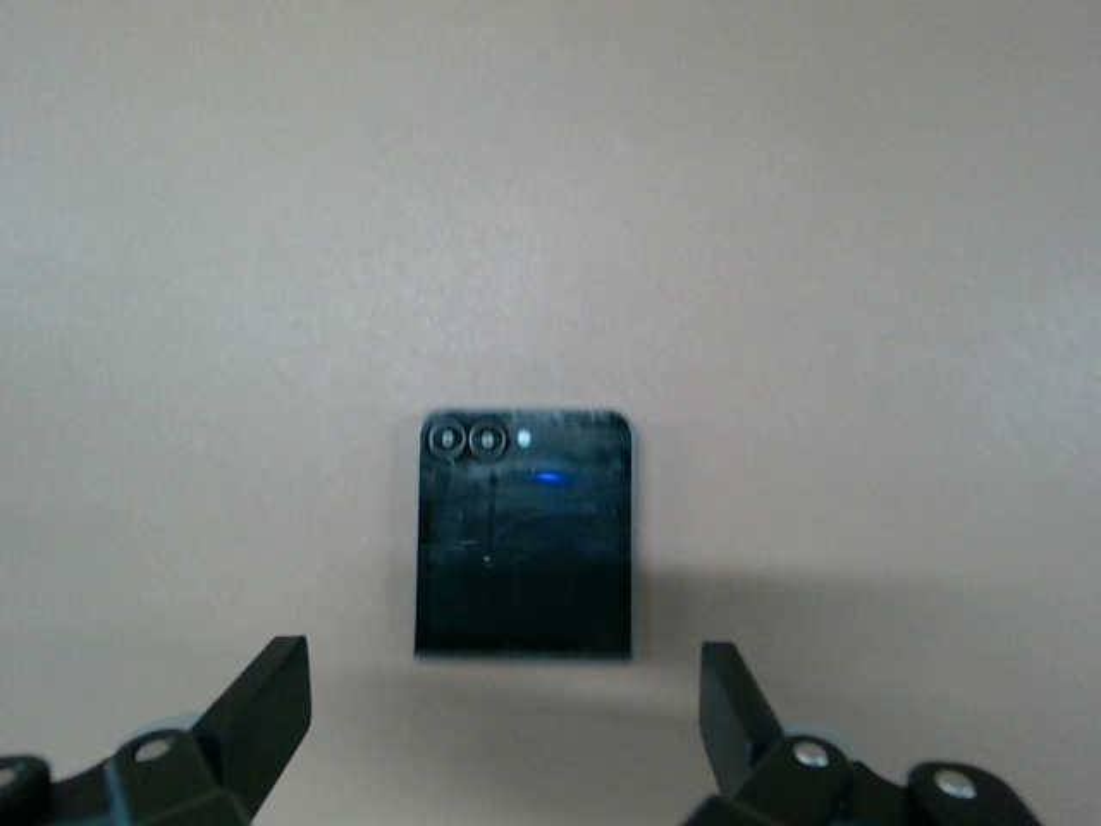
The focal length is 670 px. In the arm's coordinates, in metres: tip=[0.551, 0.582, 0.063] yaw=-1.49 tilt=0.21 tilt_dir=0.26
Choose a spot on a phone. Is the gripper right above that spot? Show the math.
Phone: at (525, 558)
Going straight down, the gripper lands at: (527, 611)
Offset right in the picture: about -0.001 m
Offset up in the picture: about 0.017 m
Picture right, in the arm's axes = (cos(yaw), sin(yaw)) = (cos(-1.49), sin(-1.49)) = (0.081, -0.997)
Picture up, in the arm's axes = (-sin(yaw), cos(yaw)) = (0.997, 0.081)
Move = offset right * picture right + offset up * picture up = -0.001 * (0.081, -0.997) + 0.017 * (0.997, 0.081) = (0.017, 0.002) m
Target = tip + move = (0.551, 0.582) + (0.017, 0.002) = (0.568, 0.584) m
Length of the move = sqrt(0.017^2 + 0.002^2) = 0.017 m
Lined up (within 0.02 m)? 0.017 < 0.02, so yes
